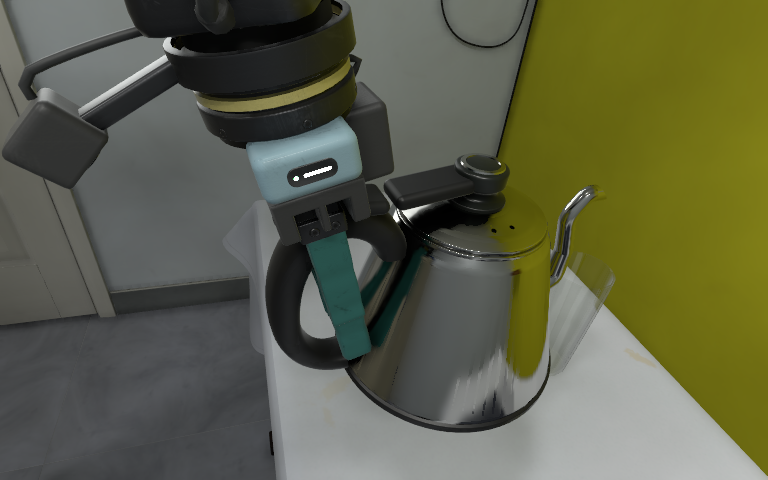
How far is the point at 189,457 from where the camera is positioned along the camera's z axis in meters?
1.169

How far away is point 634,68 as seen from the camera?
1.020 m

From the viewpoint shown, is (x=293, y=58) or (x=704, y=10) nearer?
(x=293, y=58)

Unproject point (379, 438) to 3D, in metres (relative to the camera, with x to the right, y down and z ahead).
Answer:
(-0.005, 0.201, 0.451)

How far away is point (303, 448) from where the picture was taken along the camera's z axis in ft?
1.419

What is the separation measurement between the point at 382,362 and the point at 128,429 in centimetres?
125.7

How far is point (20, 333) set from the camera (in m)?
1.442

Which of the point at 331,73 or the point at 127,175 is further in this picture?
the point at 127,175

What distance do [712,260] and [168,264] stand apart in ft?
4.932

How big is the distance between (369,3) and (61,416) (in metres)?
1.408

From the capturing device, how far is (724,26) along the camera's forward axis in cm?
82.4

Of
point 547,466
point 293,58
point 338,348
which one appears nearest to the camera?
point 293,58

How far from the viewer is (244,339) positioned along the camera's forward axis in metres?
1.503

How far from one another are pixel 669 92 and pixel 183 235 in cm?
138.3

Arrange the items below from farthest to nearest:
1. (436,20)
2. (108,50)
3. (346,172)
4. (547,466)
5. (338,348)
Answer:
(436,20) > (108,50) > (547,466) > (338,348) > (346,172)

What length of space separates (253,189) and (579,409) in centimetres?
117.2

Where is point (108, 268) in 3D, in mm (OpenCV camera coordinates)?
(-889, 92, 1439)

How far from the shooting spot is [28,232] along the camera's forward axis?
1.301 meters

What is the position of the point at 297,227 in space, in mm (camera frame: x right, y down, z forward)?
(-37, -5, 190)

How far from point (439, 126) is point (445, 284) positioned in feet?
4.303

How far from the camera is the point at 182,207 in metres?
1.388

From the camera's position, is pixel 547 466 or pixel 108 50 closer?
pixel 547 466

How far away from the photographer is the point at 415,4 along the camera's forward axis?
4.044 feet
